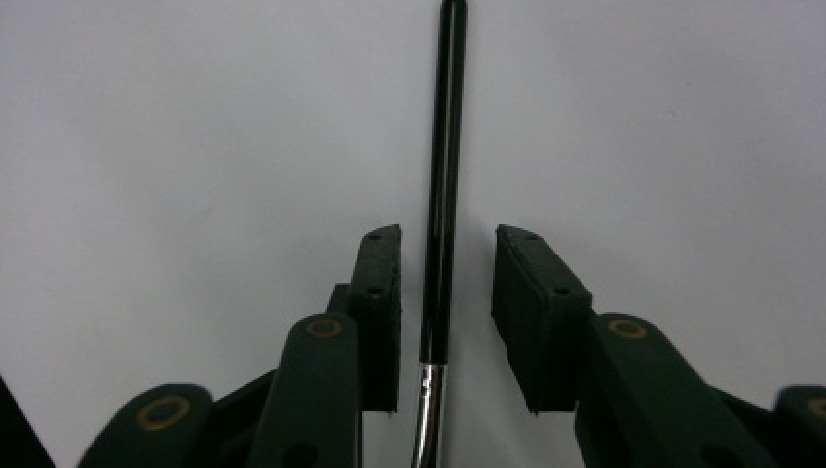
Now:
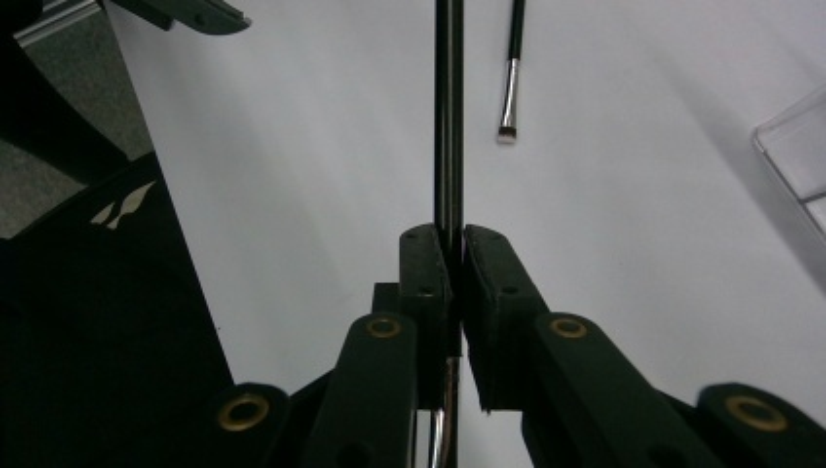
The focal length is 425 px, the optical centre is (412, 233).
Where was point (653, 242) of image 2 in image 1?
[738, 42]
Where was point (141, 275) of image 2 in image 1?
out of view
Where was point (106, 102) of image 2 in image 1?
out of view
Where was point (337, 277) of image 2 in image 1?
[187, 186]
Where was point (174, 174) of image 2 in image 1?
out of view
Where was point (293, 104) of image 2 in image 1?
out of view
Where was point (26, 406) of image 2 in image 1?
out of view
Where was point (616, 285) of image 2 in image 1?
[681, 127]
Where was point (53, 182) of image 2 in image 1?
out of view
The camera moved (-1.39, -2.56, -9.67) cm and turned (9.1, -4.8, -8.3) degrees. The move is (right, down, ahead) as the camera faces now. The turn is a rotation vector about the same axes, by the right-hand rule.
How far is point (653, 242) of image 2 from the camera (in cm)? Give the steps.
Match in image 1: (738, 42)
Lens distortion: small
Without the rotation = (738, 42) rotated by (-9.1, 4.8, 8.3) degrees = (801, 159)
Parallax in x = 801 − 653 = 148 px
Pixels from centre = 801 − 412 = 389 px
Depth = (focal length × move right − pixels from centre × move ahead) ÷ parallax = (425 × (-1.39) − 389 × (-9.67)) ÷ 148 = (-590.75 − (-3761.63)) ÷ 148 = 3170.88 ÷ 148 = 21.4 cm
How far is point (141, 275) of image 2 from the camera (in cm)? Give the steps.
Match in image 1: out of view, so can't triangulate
Depth ≈ 31.0 cm
